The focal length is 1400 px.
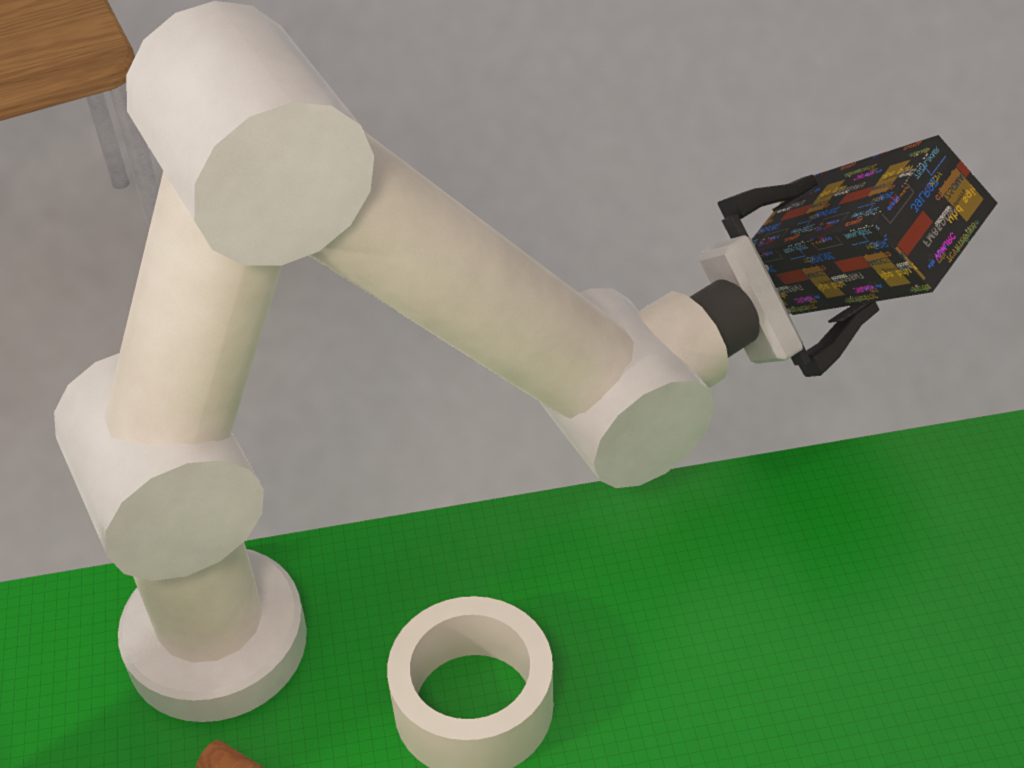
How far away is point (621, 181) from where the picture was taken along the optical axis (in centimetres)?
225.0

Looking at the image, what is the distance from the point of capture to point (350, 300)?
207.8 centimetres

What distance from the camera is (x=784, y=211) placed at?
107.0 cm

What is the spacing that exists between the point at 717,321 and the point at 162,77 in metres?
0.42

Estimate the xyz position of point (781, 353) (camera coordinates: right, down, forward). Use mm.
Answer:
(185, -21, 965)

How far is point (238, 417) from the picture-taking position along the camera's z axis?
1924 millimetres

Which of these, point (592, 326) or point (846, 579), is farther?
point (846, 579)

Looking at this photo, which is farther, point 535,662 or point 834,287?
point 834,287

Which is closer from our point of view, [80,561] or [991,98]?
[80,561]

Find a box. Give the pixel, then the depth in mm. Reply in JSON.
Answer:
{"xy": [874, 229], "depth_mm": 923}

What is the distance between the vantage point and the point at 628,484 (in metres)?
0.93

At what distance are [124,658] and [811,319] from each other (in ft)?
4.37

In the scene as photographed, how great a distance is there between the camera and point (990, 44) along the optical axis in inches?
97.70

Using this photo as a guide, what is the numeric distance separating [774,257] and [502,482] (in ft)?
2.79

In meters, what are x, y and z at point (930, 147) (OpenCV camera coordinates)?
(0.281, -0.159, 0.941)

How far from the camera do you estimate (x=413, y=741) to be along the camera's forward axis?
0.88m

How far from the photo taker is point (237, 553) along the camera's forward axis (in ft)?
2.84

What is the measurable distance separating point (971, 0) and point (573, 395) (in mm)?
2015
